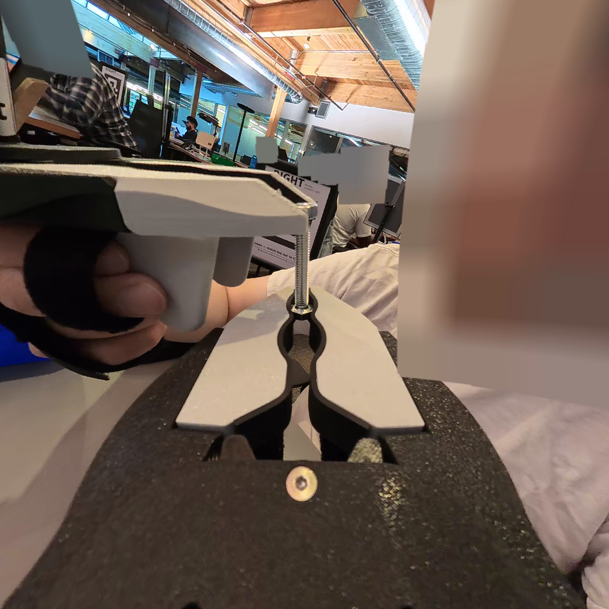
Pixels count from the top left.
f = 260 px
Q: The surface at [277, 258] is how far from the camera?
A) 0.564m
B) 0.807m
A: B) 0.807m
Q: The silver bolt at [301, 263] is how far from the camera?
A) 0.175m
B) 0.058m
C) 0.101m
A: C) 0.101m
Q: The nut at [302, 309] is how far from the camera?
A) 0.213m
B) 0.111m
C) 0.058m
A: B) 0.111m
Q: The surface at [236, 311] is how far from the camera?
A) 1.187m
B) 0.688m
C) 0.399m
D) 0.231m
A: C) 0.399m
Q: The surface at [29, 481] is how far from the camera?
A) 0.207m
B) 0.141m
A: A) 0.207m
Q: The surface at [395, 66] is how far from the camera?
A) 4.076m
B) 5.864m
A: A) 4.076m
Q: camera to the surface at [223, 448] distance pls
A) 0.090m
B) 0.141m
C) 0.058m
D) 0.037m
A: C) 0.058m
